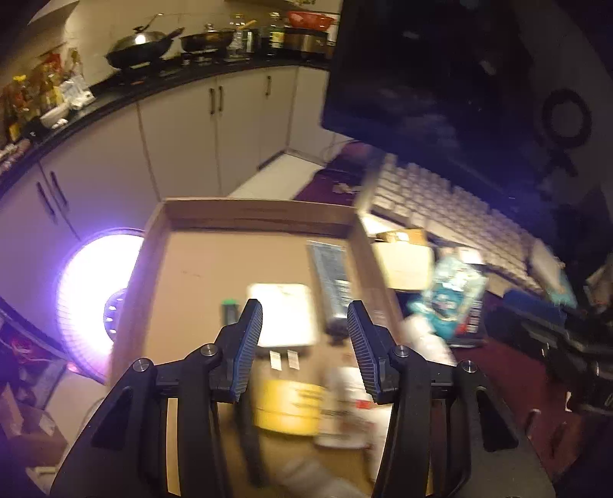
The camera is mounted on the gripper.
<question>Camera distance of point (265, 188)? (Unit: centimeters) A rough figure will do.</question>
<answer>About 143 centimeters</answer>
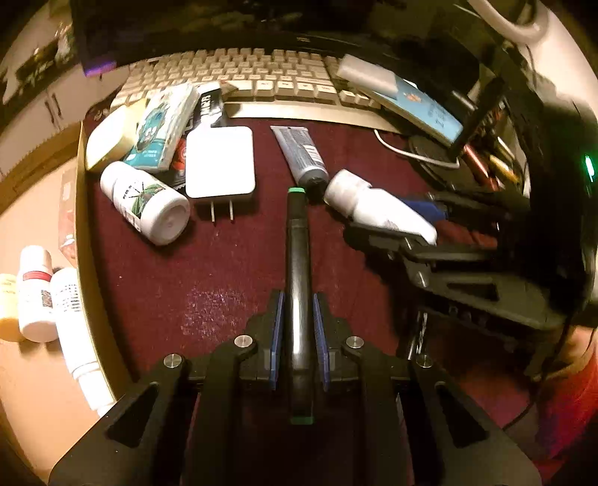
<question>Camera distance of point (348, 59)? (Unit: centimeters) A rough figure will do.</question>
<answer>About 23 centimeters</answer>
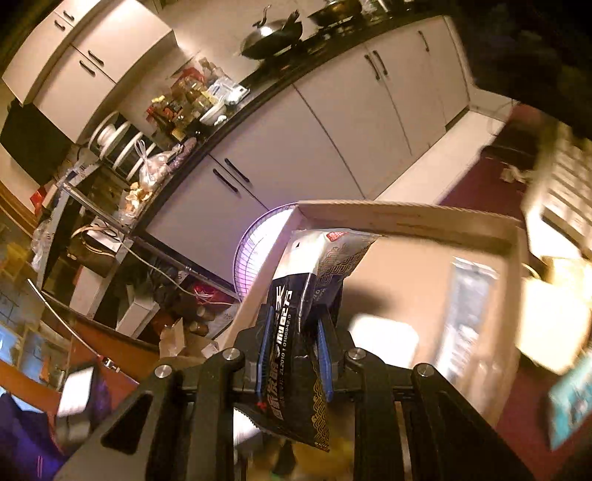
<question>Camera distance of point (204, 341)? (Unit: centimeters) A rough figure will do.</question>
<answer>About 122 centimeters</answer>
